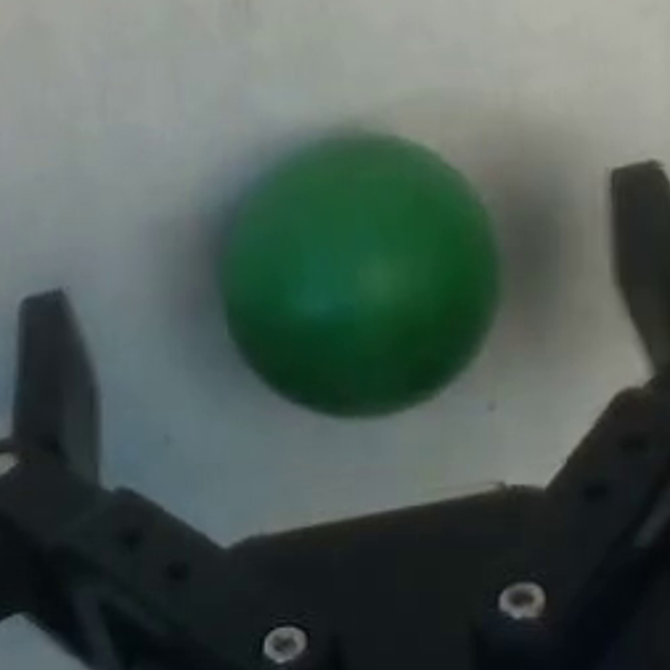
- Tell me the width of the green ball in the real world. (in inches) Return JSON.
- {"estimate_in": 1.7}
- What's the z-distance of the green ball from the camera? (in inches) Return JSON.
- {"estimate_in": 9.2}
